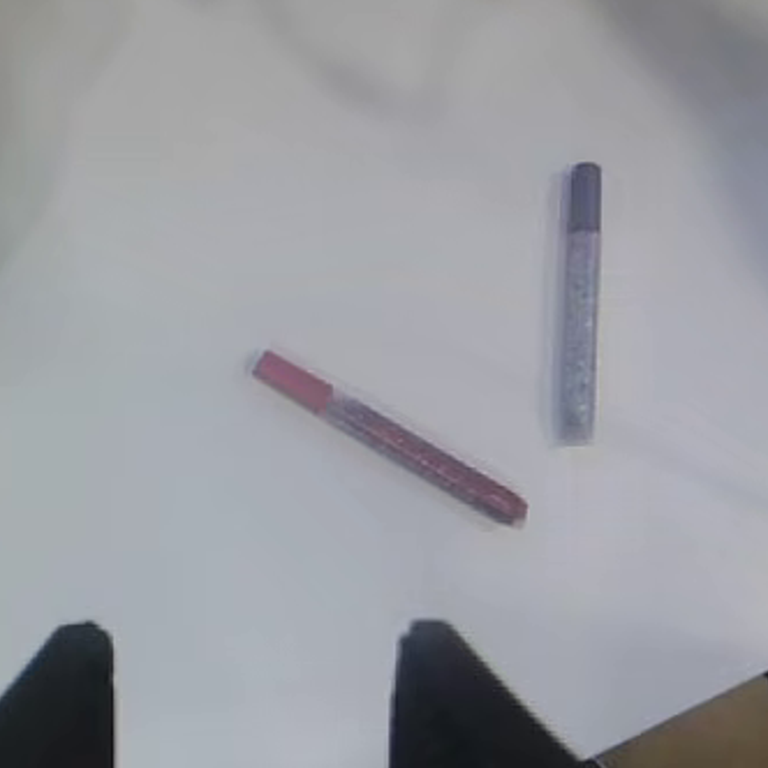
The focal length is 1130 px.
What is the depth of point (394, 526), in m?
0.479
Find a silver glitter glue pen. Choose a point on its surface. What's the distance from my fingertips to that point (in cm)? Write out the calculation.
Where the fingertips would meet: pixel (257, 700), depth ~ 12.0 cm
Silver glitter glue pen: pixel (586, 190), depth ~ 51.6 cm
Ahead = object depth - fingertip depth = 51.6 - 12.0 = 39.6 cm
Right of the fingertips ~ 15.6 cm
Down from the fingertips ~ -12.6 cm
Straight-line distance = sqrt(ahead**2 + right**2 + down**2) = sqrt(39.6**2 + 15.6**2 + (-12.6)**2) = 44.4 cm
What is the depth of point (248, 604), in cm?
46.2
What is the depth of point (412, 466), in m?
0.481
